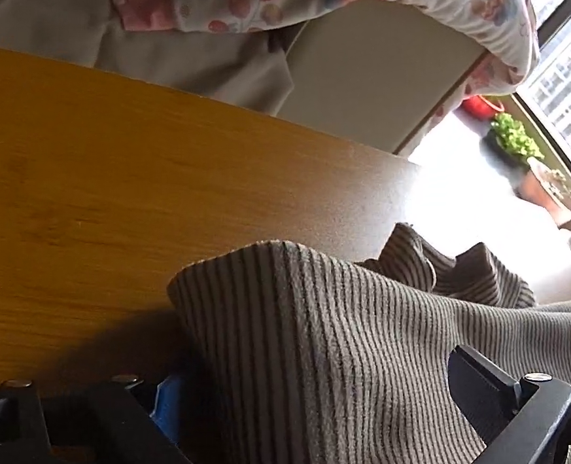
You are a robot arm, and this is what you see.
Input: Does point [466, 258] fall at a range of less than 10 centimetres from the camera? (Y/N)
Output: N
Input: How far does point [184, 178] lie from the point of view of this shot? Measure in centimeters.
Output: From the viewpoint of this photo, point [184, 178] is 22.1 centimetres away.
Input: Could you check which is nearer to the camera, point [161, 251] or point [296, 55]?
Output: Of point [161, 251] and point [296, 55], the lower depth value goes to point [161, 251].
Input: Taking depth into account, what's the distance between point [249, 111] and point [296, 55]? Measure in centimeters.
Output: From point [249, 111] to point [296, 55] it is 28.6 centimetres.
